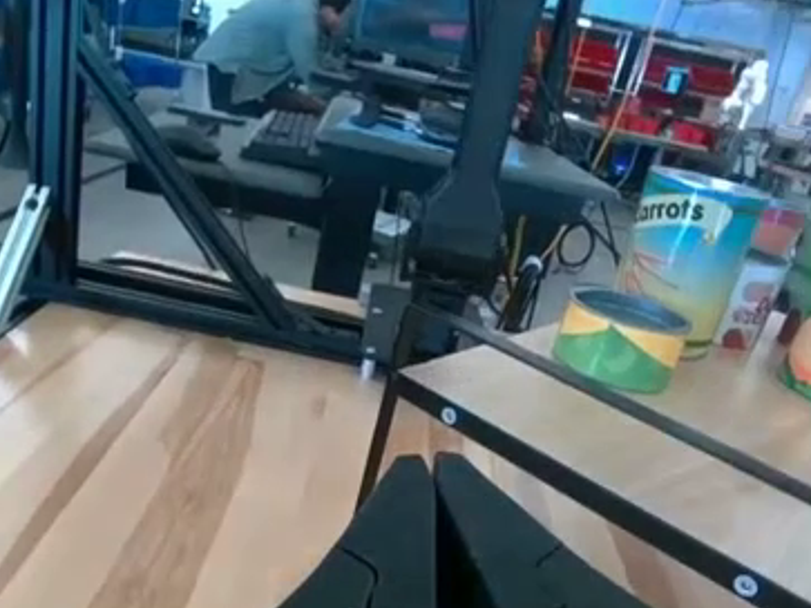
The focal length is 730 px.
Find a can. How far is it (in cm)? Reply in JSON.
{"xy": [700, 209], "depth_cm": 39.7}
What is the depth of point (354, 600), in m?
0.06
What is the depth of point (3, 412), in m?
0.51
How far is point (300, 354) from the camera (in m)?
0.69
